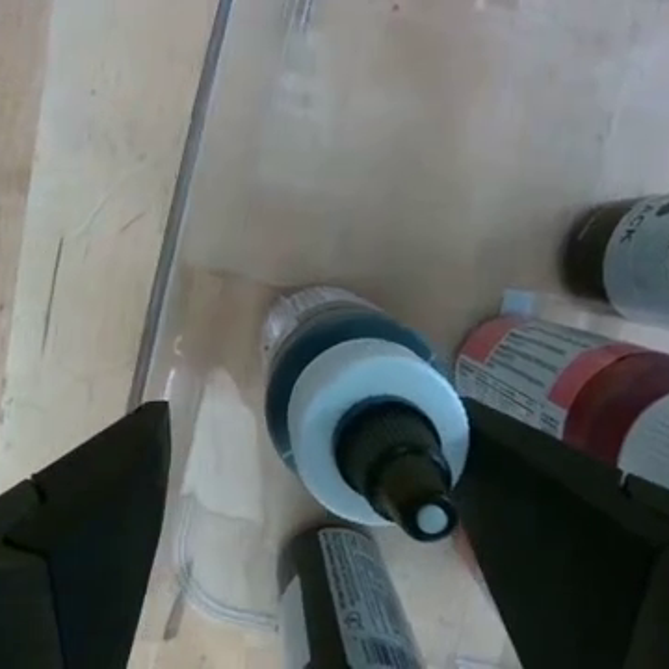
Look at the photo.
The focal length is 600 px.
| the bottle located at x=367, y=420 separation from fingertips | 2.6 cm. |
